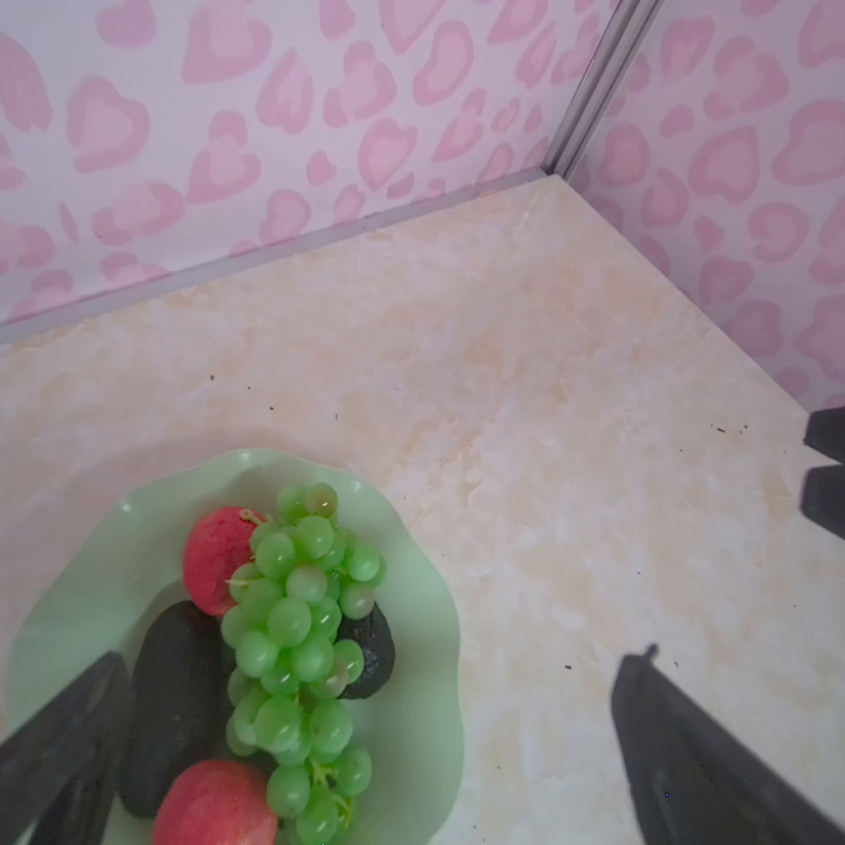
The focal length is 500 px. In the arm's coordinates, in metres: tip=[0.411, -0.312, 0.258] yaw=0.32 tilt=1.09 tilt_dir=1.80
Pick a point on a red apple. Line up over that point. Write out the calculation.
Red apple: pixel (214, 805)
Going straight down, the gripper lands at: (304, 739)
Offset right in the picture: about -0.035 m
Offset up in the picture: about -0.021 m
Picture right, in the arm's axes = (cos(yaw), sin(yaw)) = (cos(0.32), sin(0.32)) = (0.949, 0.315)
Picture up, in the arm's axes = (-sin(yaw), cos(yaw)) = (-0.315, 0.949)
Move = offset right * picture right + offset up * picture up = -0.035 * (0.949, 0.315) + (-0.021) * (-0.315, 0.949) = (-0.027, -0.031) m
New position = tip + move = (0.411, -0.312) + (-0.027, -0.031) = (0.384, -0.343) m
Distance to move = sqrt((-0.027)^2 + (-0.031)^2) = 0.041 m
Lined up already (within 0.02 m)? 0.041 >= 0.02, so no
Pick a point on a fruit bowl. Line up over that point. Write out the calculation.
Fruit bowl: pixel (119, 582)
Going straight down, the gripper lands at: (304, 739)
Offset right in the picture: about -0.104 m
Offset up in the picture: about 0.073 m
Picture right, in the arm's axes = (cos(yaw), sin(yaw)) = (cos(0.32), sin(0.32)) = (0.949, 0.315)
Picture up, in the arm's axes = (-sin(yaw), cos(yaw)) = (-0.315, 0.949)
Move = offset right * picture right + offset up * picture up = -0.104 * (0.949, 0.315) + 0.073 * (-0.315, 0.949) = (-0.122, 0.037) m
New position = tip + move = (0.411, -0.312) + (-0.122, 0.037) = (0.289, -0.275) m
Distance to move = sqrt((-0.122)^2 + 0.037^2) = 0.127 m
Lined up already (within 0.02 m)? 0.127 >= 0.02, so no
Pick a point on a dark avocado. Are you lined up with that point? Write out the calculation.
Dark avocado: pixel (179, 672)
Going straight down, the gripper lands at: (304, 739)
Offset right in the picture: about -0.063 m
Offset up in the picture: about 0.030 m
Picture right, in the arm's axes = (cos(yaw), sin(yaw)) = (cos(0.32), sin(0.32)) = (0.949, 0.315)
Picture up, in the arm's axes = (-sin(yaw), cos(yaw)) = (-0.315, 0.949)
Move = offset right * picture right + offset up * picture up = -0.063 * (0.949, 0.315) + 0.030 * (-0.315, 0.949) = (-0.069, 0.009) m
New position = tip + move = (0.411, -0.312) + (-0.069, 0.009) = (0.342, -0.303) m
Distance to move = sqrt((-0.069)^2 + 0.009^2) = 0.070 m
Lined up (within 0.02 m)? 0.070 >= 0.02, so no
